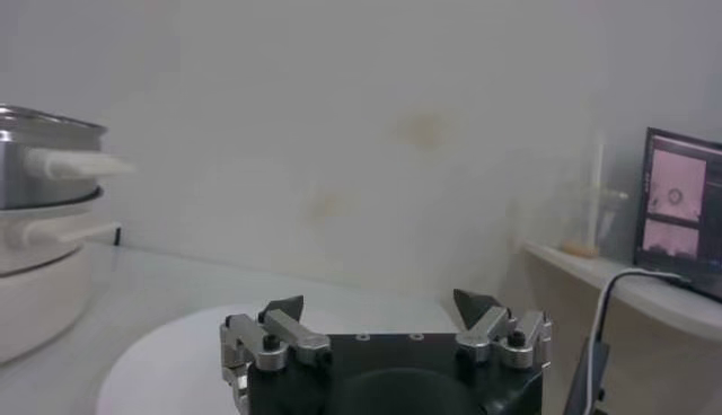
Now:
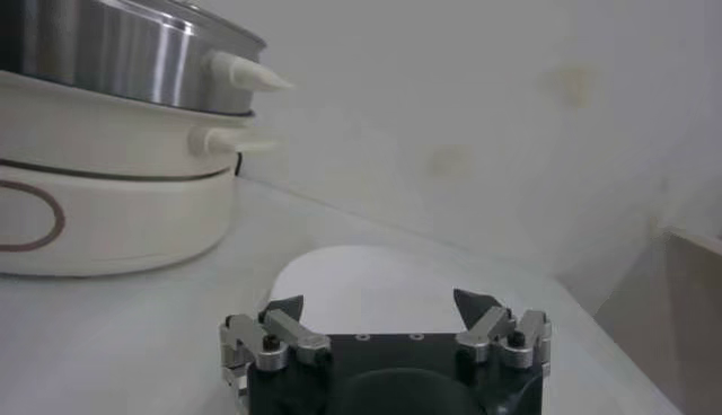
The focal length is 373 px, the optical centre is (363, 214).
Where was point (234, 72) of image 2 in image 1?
[50, 167]
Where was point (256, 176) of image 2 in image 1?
[136, 243]
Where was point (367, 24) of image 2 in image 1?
[234, 91]
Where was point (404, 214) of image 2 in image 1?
[293, 263]
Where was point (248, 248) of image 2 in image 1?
[110, 325]
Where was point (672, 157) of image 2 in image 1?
[515, 187]
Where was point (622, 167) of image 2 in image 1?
[477, 199]
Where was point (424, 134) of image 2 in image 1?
[302, 187]
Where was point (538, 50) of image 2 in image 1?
[391, 105]
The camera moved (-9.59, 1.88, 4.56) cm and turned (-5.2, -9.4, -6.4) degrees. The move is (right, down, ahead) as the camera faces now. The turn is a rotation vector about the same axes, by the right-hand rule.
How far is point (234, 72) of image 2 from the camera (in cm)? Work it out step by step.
In image 1: (50, 167)
Lens distortion: small
Without the rotation = (50, 167) rotated by (5.2, 9.4, 6.4) degrees = (146, 111)
Disparity in x = 146 - 234 = -88 px
Pixels from centre = 146 - 363 = -217 px
Depth = (focal length * move right - pixels from centre * move ahead) / disparity = (373 * (-9.59) - (-217) * 4.56) / (-88) = (-3577.07 - (-989.52)) / (-88) = -2587.55 / (-88) = 29.4 cm
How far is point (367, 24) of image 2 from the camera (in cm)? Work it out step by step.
In image 1: (234, 91)
Lens distortion: small
Without the rotation = (234, 91) rotated by (5.2, 9.4, 6.4) degrees = (312, 48)
Disparity in x = 312 - 367 = -55 px
Pixels from centre = 312 - 363 = -51 px
Depth = (focal length * move right - pixels from centre * move ahead) / disparity = (373 * (-9.59) - (-51) * 4.56) / (-55) = (-3577.07 - (-232.56)) / (-55) = -3344.51 / (-55) = 60.8 cm
